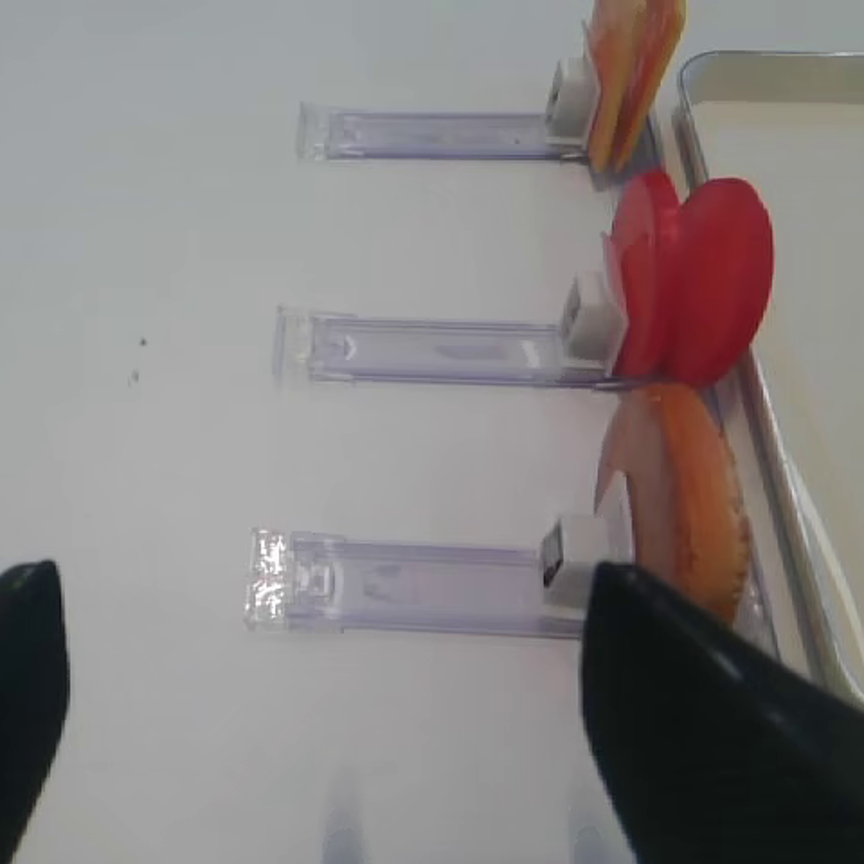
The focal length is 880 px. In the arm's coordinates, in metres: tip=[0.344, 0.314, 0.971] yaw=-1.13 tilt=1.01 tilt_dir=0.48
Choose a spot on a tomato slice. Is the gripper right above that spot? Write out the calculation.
Tomato slice: at (645, 233)
Going straight down, the gripper lands at: (361, 849)
Offset right in the image ≈ 0.118 m
Offset up in the image ≈ 0.196 m
Image right, in the arm's axes = (cos(yaw), sin(yaw)) = (cos(-1.13), sin(-1.13)) = (0.427, -0.904)
Image up, in the arm's axes = (-sin(yaw), cos(yaw)) = (0.904, 0.427)
Move = offset right × image right + offset up × image up = 0.118 × (0.427, -0.904) + 0.196 × (0.904, 0.427) = (0.228, -0.023) m
Goal = tip + move = (0.344, 0.314) + (0.228, -0.023) = (0.572, 0.291) m
Length of the move = √(0.228² + (-0.023)²) = 0.229 m
Lined up (within 0.02 m)? 0.229 ≥ 0.02, so no
